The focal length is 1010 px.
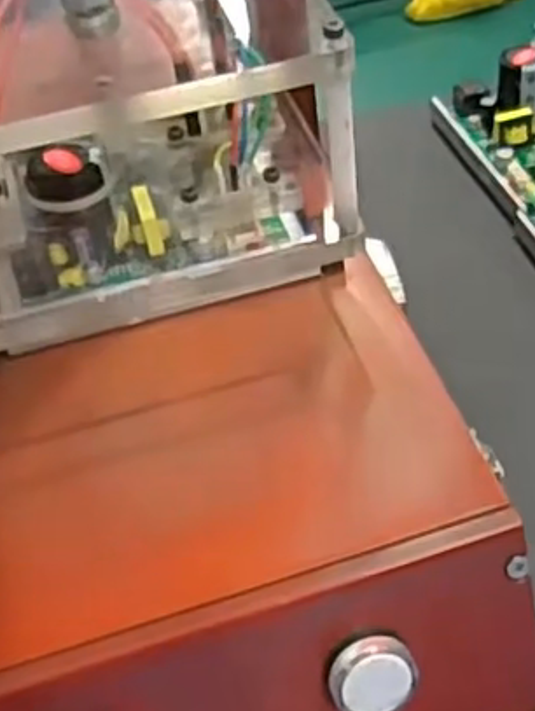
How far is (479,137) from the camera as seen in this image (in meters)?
0.611

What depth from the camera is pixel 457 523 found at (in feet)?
1.116

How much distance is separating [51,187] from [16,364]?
2.79 inches

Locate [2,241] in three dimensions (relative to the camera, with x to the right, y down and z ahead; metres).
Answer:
(-0.100, -0.043, 0.399)

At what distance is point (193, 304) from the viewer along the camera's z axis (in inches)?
16.47

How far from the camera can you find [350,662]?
323 millimetres

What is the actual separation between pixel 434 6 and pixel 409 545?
661 mm

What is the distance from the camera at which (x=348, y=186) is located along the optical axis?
364mm

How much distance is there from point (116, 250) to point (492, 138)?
0.913ft

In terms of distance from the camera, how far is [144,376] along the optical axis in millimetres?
404

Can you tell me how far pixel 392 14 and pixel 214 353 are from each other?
2.066 ft

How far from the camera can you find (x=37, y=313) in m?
0.411

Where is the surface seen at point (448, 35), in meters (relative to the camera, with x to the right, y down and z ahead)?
(0.165, -0.291, 0.918)

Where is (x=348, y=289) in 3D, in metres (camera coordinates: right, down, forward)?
(0.034, -0.027, 0.417)

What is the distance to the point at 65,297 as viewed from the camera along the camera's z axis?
16.26 inches

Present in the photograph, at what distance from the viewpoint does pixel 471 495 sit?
345 millimetres

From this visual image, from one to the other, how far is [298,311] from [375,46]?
0.571 meters

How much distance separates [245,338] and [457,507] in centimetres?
11.5
